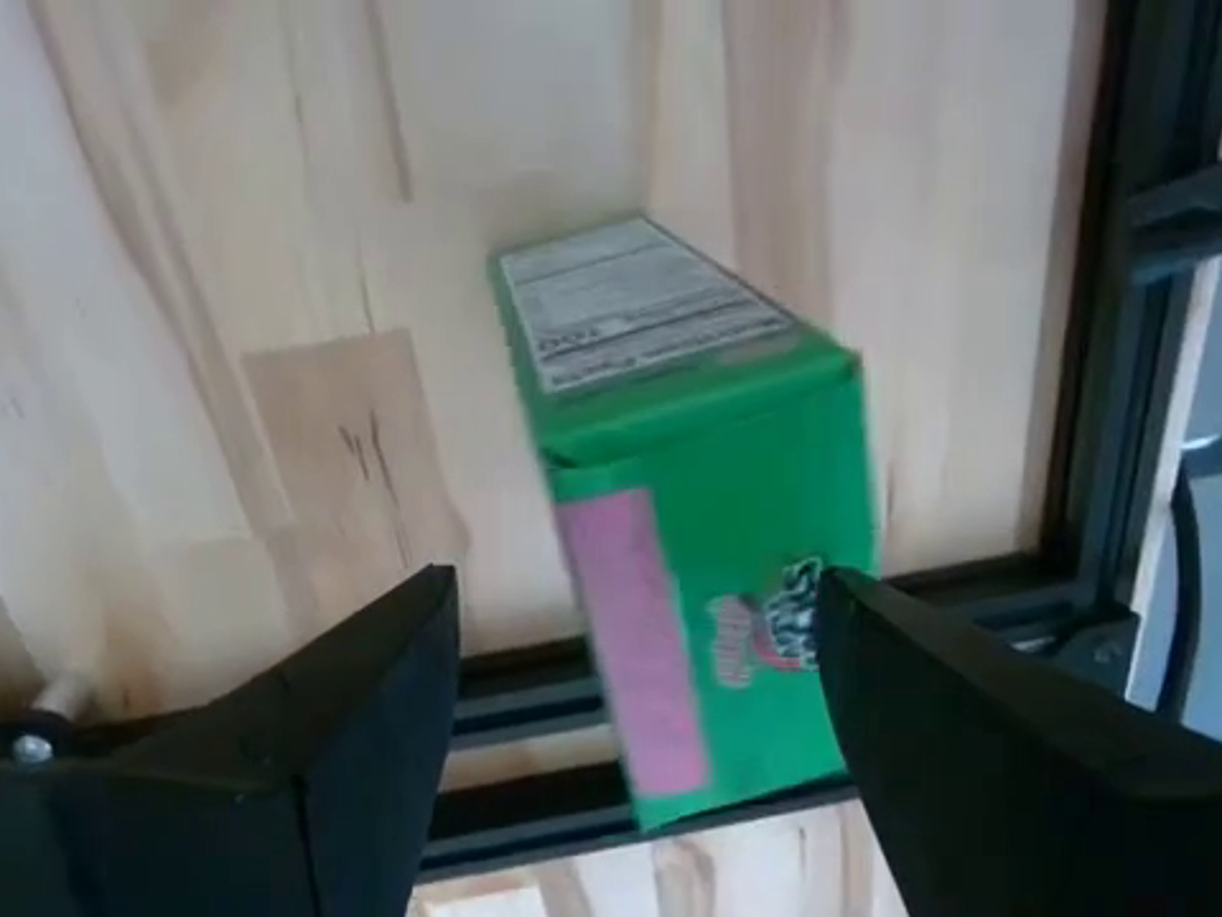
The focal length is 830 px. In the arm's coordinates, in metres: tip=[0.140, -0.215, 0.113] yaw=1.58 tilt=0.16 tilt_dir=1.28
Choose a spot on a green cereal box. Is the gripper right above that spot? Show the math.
Green cereal box: at (724, 587)
Spot straight below the gripper: (632, 573)
Error right in the image ≈ 0.013 m
Error up in the image ≈ -0.004 m
Image right, in the arm's axes = (cos(yaw), sin(yaw)) = (cos(1.58), sin(1.58)) = (-0.009, 1.000)
Image up, in the arm's axes = (-sin(yaw), cos(yaw)) = (-1.000, -0.009)
Move = error right × image right + error up × image up = 0.013 × (-0.009, 1.000) + (-0.004) × (-1.000, -0.009) = (0.004, 0.013) m
Target = tip + move = (0.140, -0.215) + (0.004, 0.013) = (0.144, -0.202) m
Length of the move = √(0.004² + 0.013²) = 0.014 m
Lined up (within 0.02 m)? 0.014 < 0.02, so yes
